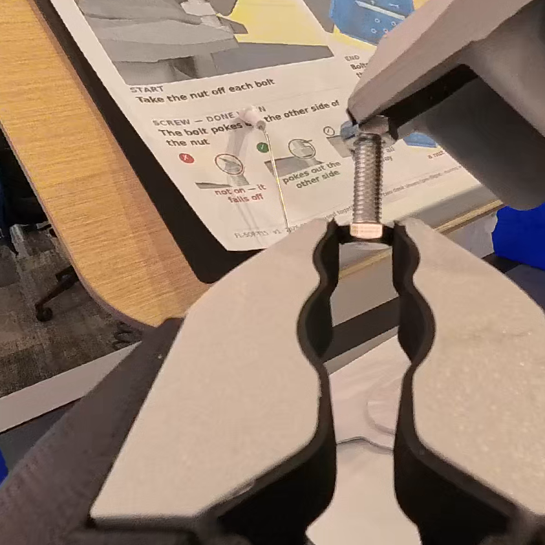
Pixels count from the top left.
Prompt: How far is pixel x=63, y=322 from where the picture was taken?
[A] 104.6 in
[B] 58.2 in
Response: A

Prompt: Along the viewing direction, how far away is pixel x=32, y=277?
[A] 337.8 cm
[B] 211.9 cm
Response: A

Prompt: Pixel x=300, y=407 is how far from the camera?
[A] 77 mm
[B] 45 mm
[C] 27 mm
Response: A

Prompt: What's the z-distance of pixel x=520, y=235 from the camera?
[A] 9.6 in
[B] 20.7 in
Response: B

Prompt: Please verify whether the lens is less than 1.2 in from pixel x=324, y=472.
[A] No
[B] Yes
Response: A

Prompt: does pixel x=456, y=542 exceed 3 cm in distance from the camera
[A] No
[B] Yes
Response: B

